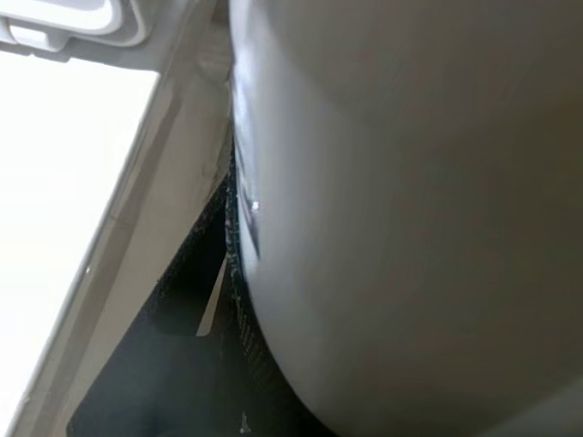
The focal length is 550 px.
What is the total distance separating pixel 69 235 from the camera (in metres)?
0.274

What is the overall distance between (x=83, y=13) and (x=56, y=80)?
46mm

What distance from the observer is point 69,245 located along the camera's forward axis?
0.896 ft

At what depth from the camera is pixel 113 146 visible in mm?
281

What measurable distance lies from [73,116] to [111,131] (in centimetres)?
2.1

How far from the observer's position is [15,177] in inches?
10.96

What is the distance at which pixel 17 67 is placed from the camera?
11.33 inches

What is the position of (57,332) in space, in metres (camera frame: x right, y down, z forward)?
(-0.110, 0.054, 0.268)

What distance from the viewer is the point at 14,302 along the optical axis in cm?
26.8

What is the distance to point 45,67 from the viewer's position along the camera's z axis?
287 mm

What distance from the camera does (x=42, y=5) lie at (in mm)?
258

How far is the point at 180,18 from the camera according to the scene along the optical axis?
28.4 cm

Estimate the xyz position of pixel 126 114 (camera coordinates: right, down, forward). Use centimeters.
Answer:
(-8.3, -5.3, 28.4)

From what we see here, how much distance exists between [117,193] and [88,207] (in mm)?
15

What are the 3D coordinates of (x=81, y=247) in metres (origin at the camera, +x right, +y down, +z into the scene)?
(-0.101, 0.014, 0.273)
